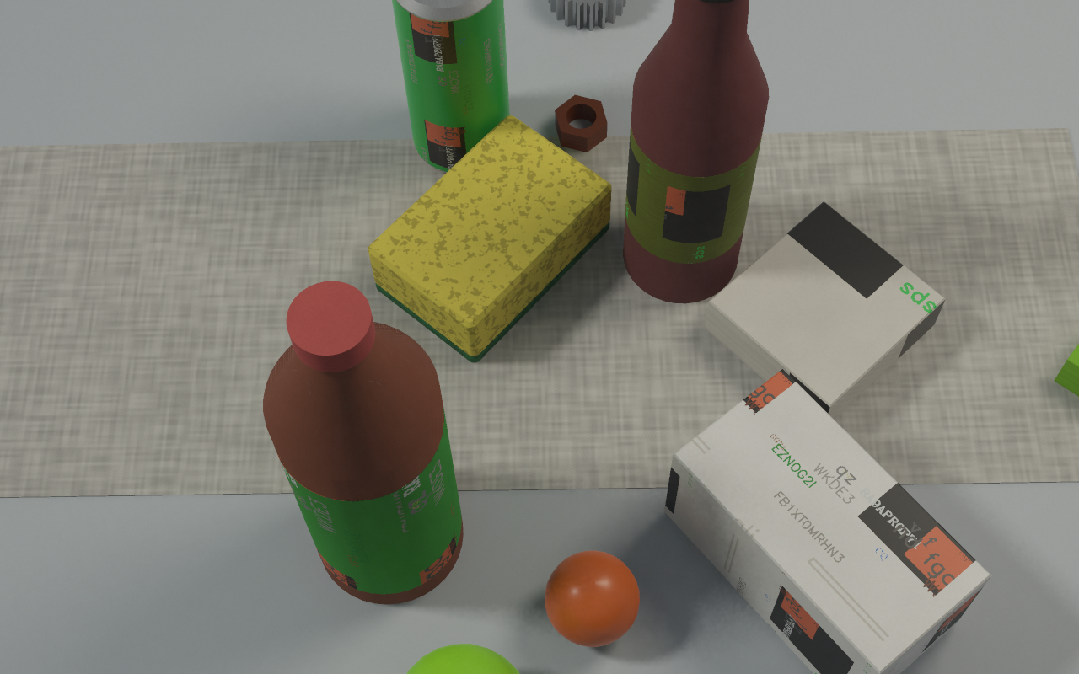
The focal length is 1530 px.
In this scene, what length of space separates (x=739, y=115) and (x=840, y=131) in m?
0.195

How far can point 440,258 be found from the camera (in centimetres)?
75.0

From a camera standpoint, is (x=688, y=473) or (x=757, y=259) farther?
(x=757, y=259)

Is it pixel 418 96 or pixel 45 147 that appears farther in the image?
pixel 45 147

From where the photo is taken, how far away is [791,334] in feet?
2.430

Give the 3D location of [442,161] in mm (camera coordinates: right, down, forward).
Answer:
(-52, -93, 809)

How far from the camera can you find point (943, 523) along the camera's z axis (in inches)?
28.53

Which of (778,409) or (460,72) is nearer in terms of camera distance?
(778,409)

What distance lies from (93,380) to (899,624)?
40.8 centimetres

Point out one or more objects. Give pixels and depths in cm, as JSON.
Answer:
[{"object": "bottle", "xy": [365, 446], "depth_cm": 57.0}, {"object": "box", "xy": [819, 535], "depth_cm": 64.9}]

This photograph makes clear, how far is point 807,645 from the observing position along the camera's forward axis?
2.211 feet

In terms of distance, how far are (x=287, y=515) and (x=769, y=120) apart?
0.337 meters

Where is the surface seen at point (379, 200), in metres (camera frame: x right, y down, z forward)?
(-0.085, -0.073, 0.815)

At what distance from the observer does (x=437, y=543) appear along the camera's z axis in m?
0.673

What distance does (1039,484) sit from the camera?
2.406 ft

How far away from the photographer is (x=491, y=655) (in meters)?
0.652

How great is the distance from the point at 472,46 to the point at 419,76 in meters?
0.037

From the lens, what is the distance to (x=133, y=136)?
838 millimetres
